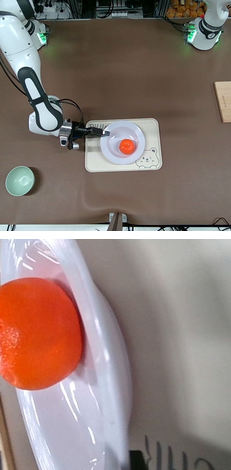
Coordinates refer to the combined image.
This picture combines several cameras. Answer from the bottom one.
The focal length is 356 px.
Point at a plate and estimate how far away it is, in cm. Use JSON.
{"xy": [67, 436], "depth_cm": 27.8}
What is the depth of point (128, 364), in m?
0.195
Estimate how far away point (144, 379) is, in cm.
18.6
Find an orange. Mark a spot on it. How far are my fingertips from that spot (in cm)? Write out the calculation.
Where the fingertips would meet: at (63, 466), depth ~ 16.4 cm
Orange: at (34, 334), depth ~ 21.0 cm
Ahead = object depth - fingertip depth = 21.0 - 16.4 = 4.6 cm
Right of the fingertips ~ -2.0 cm
Down from the fingertips ~ -6.1 cm
Distance = sqrt(ahead**2 + right**2 + down**2) = sqrt(4.6**2 + (-2.0)**2 + (-6.1)**2) = 7.9 cm
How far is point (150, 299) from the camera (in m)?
0.167
